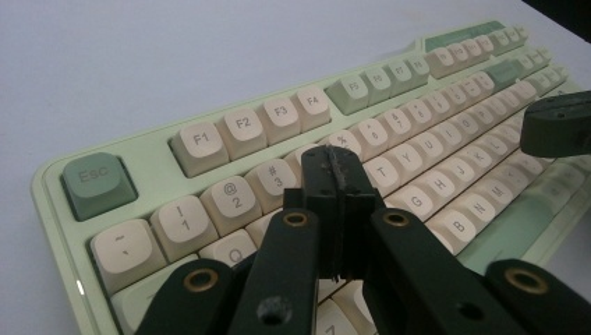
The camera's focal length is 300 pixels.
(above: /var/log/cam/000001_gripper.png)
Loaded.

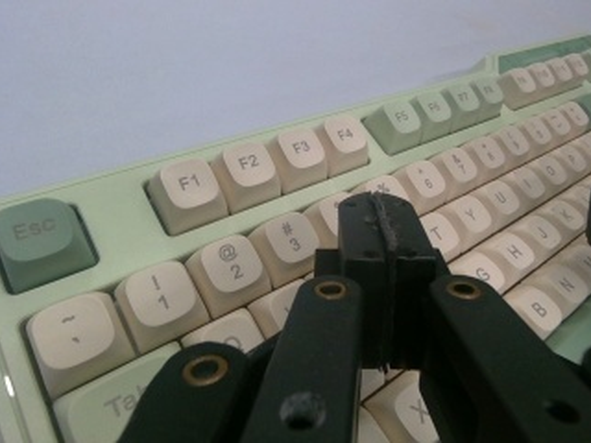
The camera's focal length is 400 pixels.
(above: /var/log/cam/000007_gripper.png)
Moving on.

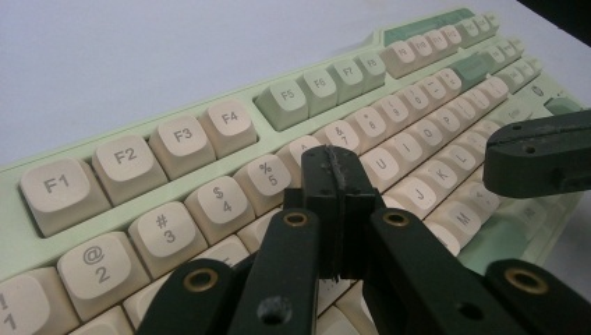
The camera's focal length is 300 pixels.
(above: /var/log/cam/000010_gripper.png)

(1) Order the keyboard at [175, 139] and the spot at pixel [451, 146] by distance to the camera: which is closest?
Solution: The keyboard at [175, 139] is in front.
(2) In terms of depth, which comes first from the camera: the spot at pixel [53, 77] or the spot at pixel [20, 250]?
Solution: It looks like the spot at pixel [20, 250] is nearer.
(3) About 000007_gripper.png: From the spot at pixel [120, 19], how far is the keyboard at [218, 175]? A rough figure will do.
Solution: Roughly 15 cm.
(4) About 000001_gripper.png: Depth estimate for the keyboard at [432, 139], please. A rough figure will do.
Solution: The camera is 16 cm from the keyboard at [432, 139].
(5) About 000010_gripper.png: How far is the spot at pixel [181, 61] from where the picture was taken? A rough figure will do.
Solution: It's roughly 18 cm from the lens.
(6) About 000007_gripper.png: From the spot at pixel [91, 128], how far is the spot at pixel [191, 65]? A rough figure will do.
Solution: Roughly 6 cm.
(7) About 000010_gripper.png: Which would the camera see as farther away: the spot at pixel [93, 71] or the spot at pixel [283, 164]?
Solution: I'd go with the spot at pixel [93, 71].
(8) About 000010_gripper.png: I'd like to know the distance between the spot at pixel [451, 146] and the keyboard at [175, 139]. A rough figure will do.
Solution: Just about 13 cm.
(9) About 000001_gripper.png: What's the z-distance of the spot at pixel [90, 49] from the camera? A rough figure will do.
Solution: 18 cm from the camera.
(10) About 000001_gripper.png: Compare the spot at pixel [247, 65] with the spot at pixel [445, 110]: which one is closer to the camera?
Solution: I'd say the spot at pixel [445, 110].
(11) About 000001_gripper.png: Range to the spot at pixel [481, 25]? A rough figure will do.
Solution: The depth is 26 cm.
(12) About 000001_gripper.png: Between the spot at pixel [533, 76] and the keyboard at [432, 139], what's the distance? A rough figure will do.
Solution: I get 14 cm.
